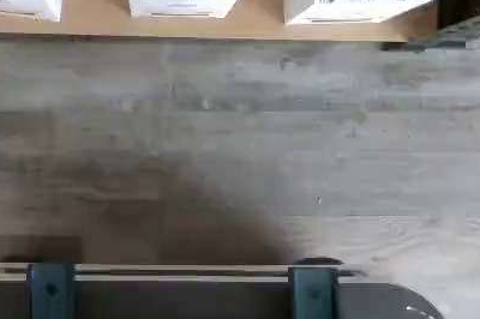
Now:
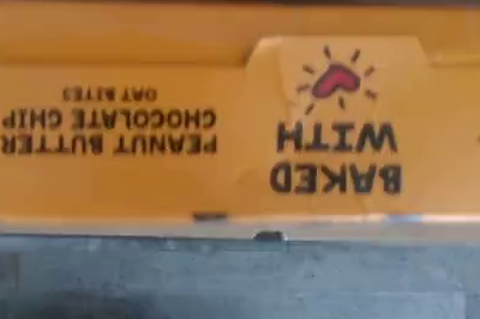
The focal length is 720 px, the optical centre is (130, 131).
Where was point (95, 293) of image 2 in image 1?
[129, 151]
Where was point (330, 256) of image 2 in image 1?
[374, 115]
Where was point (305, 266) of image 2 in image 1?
[347, 126]
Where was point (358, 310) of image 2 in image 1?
[402, 170]
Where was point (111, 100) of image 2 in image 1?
out of view
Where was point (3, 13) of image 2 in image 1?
out of view
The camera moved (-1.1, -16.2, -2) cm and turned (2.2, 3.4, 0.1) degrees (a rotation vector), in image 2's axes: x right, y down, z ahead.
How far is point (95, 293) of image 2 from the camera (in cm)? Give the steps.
Same point in image 1: (129, 151)
Lens distortion: small
Without the rotation = (129, 151) rotated by (-2.2, -3.4, -0.1) degrees = (86, 179)
Shift in y = 179 - 293 = -114 px
Pixels from centre = 179 - 131 = 48 px
Depth = (focal length * move down - pixels from centre * move ahead) / shift = (720 * (-16.2) - 48 * (-2)) / (-114) = (-11664 - (-96)) / (-114) = -11568 / (-114) = 101.5 cm
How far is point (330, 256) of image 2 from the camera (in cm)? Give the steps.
Same point in image 1: (374, 115)
Lens distortion: small
Without the rotation = (374, 115) rotated by (-2.2, -3.4, -0.1) degrees = (327, 142)
Shift in y = 142 - 256 = -114 px
Pixels from centre = 142 - 131 = 11 px
Depth = (focal length * move down - pixels from centre * move ahead) / shift = (720 * (-16.2) - 11 * (-2)) / (-114) = (-11664 - (-22)) / (-114) = -11642 / (-114) = 102.1 cm
